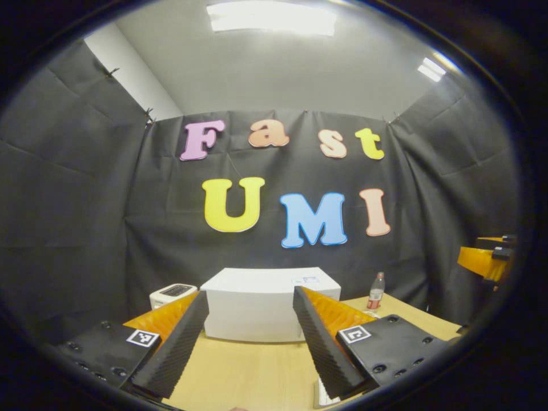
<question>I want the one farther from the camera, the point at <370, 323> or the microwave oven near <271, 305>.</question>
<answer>Farther: the microwave oven near <271, 305></answer>
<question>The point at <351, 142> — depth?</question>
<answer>Roughly 1.128 meters.</answer>
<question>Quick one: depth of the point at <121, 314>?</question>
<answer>It's about 0.576 meters away.</answer>
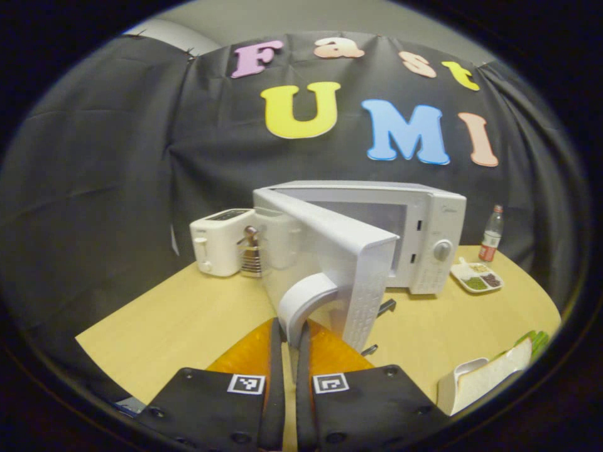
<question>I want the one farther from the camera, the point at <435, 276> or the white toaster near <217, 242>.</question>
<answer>Farther: the white toaster near <217, 242></answer>
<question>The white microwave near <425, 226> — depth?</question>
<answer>Roughly 0.354 meters.</answer>
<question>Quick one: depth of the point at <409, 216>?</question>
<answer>It's about 0.369 meters away.</answer>
